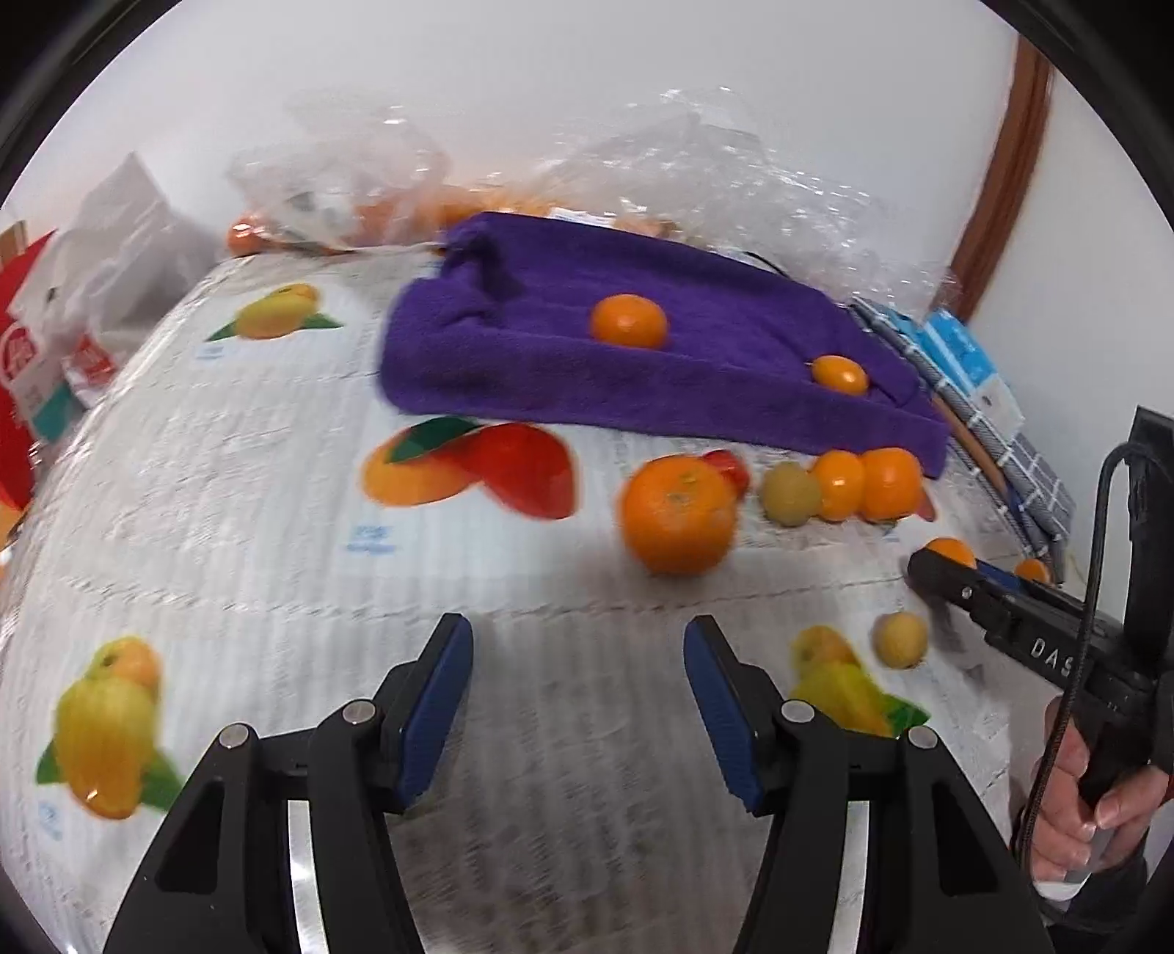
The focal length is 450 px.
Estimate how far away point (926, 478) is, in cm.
25.1
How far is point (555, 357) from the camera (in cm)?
16.9
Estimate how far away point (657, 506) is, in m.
0.134
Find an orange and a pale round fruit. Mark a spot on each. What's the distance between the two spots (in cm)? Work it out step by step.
Orange: at (679, 514), depth: about 13.4 cm
Pale round fruit: at (901, 641), depth: about 13.8 cm
Offset across the image: about 10.8 cm
Depth offset = 13.8 - 13.4 = 0.4 cm
Total distance = sqrt(offset across the image^2 + depth offset^2) = sqrt(10.8^2 + 0.4^2) = 10.8 cm
